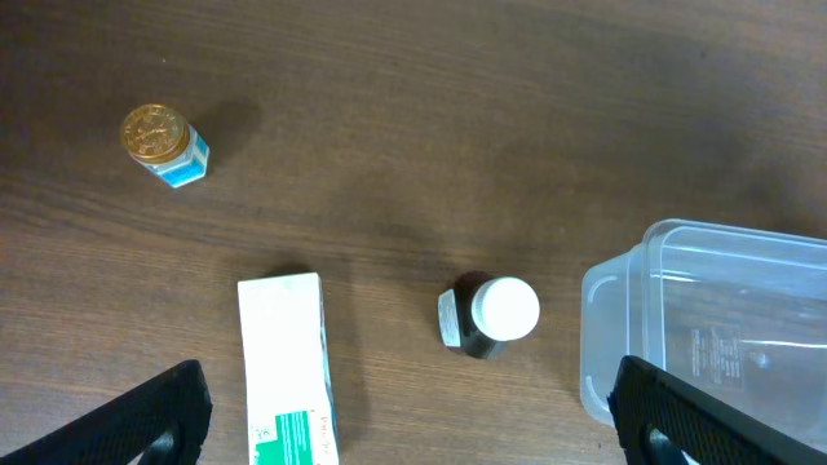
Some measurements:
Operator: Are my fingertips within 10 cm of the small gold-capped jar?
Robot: Nope
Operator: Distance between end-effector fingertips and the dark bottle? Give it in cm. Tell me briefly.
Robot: The dark bottle is 11.2 cm away.
